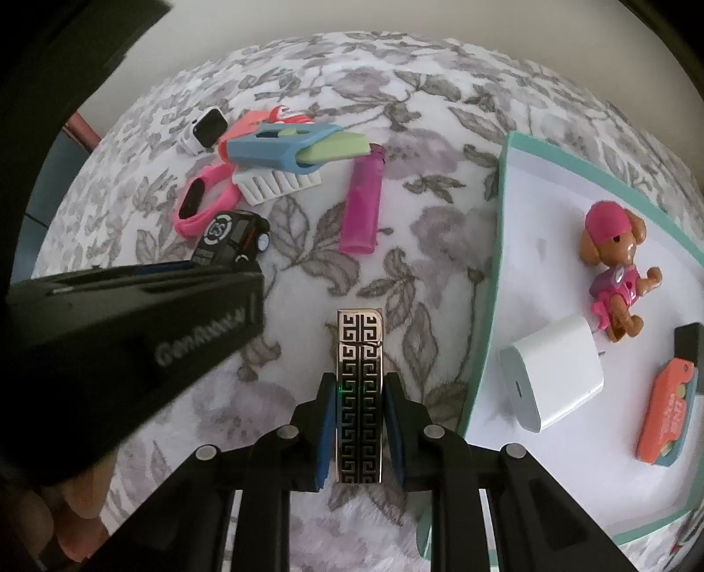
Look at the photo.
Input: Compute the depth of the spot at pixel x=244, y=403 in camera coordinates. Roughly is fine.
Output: I'd estimate 13 centimetres.
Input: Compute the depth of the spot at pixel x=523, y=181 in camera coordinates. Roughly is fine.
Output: I'd estimate 14 centimetres.
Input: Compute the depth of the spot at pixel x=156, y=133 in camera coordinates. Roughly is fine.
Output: I'd estimate 24 centimetres.
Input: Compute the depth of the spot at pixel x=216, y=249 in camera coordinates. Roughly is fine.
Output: I'd estimate 12 centimetres.
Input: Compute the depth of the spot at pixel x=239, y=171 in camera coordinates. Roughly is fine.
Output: I'd estimate 14 centimetres.
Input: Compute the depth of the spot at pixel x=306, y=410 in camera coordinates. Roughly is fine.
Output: I'd estimate 9 centimetres.
